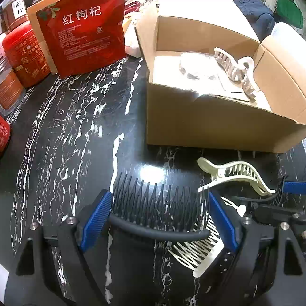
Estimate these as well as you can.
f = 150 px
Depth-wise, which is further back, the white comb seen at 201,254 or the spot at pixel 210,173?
spot at pixel 210,173

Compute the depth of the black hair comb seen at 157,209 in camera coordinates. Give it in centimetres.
14.5

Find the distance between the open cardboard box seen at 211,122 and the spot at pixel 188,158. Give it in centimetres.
5.9

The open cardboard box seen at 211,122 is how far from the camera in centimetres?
12.5

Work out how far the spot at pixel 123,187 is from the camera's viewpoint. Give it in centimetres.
15.2

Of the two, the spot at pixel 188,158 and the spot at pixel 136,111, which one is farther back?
spot at pixel 136,111

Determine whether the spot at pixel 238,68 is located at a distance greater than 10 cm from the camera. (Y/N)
Y

